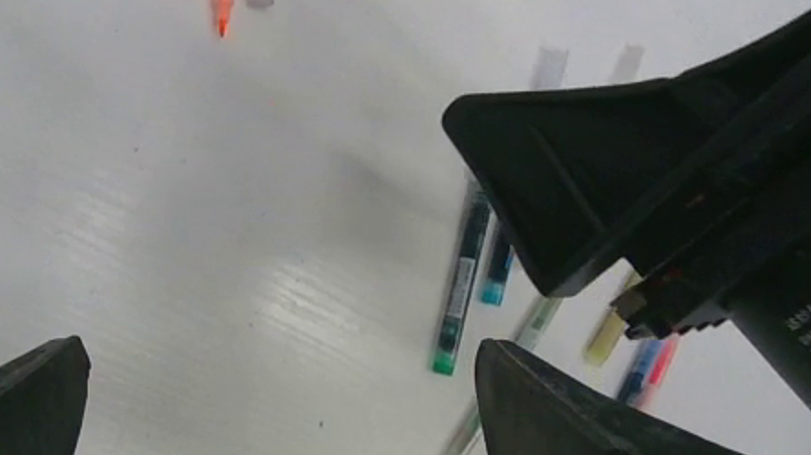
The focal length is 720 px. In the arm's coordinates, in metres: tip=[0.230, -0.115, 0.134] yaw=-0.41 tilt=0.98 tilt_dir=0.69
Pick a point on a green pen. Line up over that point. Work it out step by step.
Green pen: at (459, 287)
Going straight down, the gripper lands at: (92, 307)
Offset right in the image ≈ 0.178 m
Offset up in the image ≈ 0.000 m
Image right, in the arm's axes = (cos(yaw), sin(yaw)) = (cos(-0.41), sin(-0.41)) = (0.917, -0.399)
Image up, in the arm's axes = (-sin(yaw), cos(yaw)) = (0.399, 0.917)
Move = offset right × image right + offset up × image up = 0.178 × (0.917, -0.399) + 0.000 × (0.399, 0.917) = (0.163, -0.071) m
Target = tip + move = (0.230, -0.115) + (0.163, -0.071) = (0.393, -0.186) m
Length of the move = √(0.163² + (-0.071)²) = 0.178 m
Lined up to begin with (within 0.02 m)? 0.178 ≥ 0.02, so no
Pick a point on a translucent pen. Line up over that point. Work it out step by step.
Translucent pen: at (459, 448)
Going straight down, the gripper lands at: (92, 307)
Offset right in the image ≈ 0.187 m
Offset up in the image ≈ -0.084 m
Image right, in the arm's axes = (cos(yaw), sin(yaw)) = (cos(-0.41), sin(-0.41)) = (0.917, -0.399)
Image up, in the arm's axes = (-sin(yaw), cos(yaw)) = (0.399, 0.917)
Move = offset right × image right + offset up × image up = 0.187 × (0.917, -0.399) + (-0.084) × (0.399, 0.917) = (0.138, -0.152) m
Target = tip + move = (0.230, -0.115) + (0.138, -0.152) = (0.368, -0.267) m
Length of the move = √(0.138² + (-0.152)²) = 0.205 m
Lined up to begin with (within 0.02 m)? 0.205 ≥ 0.02, so no
